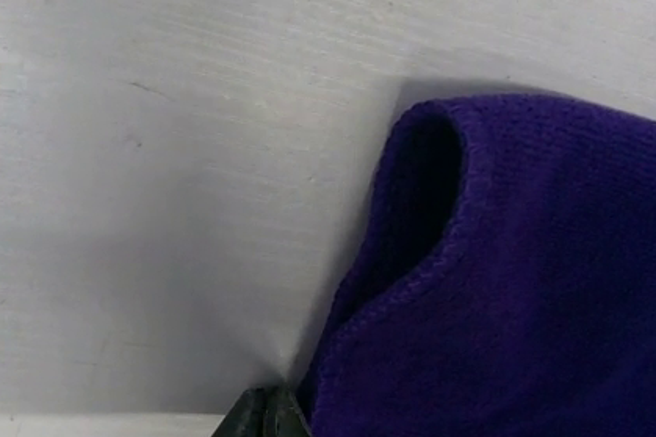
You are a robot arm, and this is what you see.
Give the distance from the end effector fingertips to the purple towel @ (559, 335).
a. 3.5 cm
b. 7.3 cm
b. 7.3 cm
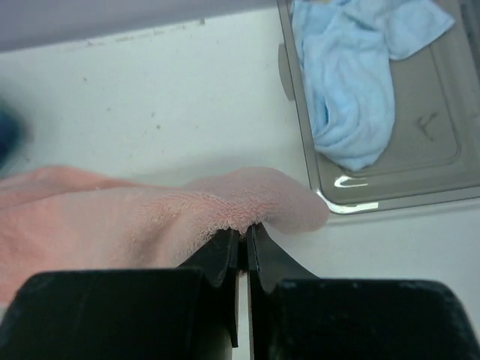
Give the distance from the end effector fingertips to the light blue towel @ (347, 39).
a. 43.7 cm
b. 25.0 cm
a. 43.7 cm
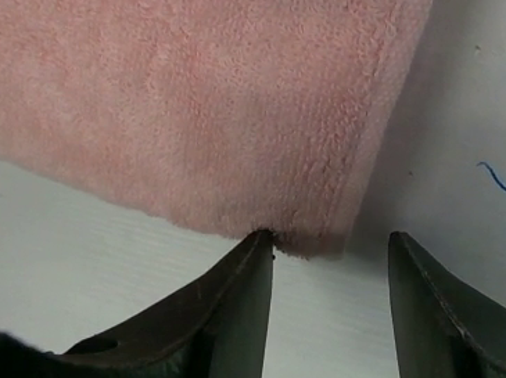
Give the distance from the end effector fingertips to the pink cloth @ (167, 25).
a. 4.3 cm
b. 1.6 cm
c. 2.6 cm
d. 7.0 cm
d. 7.0 cm
